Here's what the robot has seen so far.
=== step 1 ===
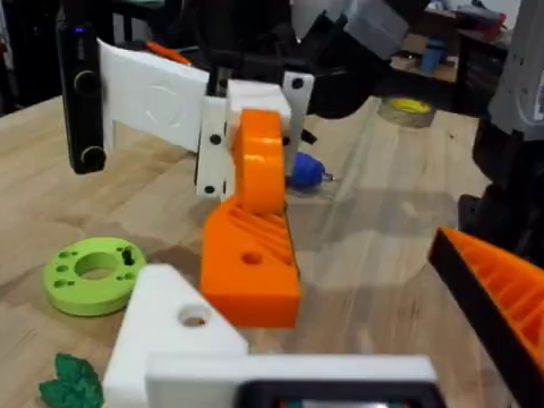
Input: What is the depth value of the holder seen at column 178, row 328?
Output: 12.3cm
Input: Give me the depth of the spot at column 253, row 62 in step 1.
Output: 25.4cm
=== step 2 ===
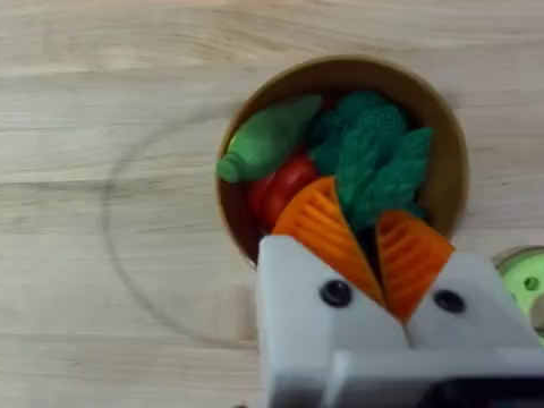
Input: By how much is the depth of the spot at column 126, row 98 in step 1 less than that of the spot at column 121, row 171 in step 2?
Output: 6.3cm
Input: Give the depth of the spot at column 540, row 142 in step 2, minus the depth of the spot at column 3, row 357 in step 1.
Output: 4.9cm
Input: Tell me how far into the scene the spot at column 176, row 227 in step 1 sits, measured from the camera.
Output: 45.6cm
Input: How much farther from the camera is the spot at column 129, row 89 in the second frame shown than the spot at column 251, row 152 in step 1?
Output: 18.7cm
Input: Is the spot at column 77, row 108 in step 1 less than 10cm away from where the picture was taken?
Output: no
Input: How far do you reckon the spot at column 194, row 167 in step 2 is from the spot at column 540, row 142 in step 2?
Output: 28.3cm
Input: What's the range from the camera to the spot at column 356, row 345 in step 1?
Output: 35.4cm
